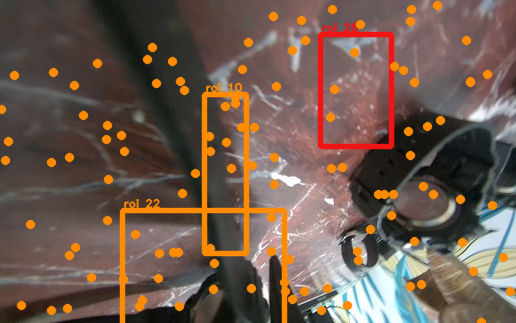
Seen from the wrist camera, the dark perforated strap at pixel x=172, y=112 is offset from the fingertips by 0.9 inches to the left.
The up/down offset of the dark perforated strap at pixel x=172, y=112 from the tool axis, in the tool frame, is 3.0 inches up.
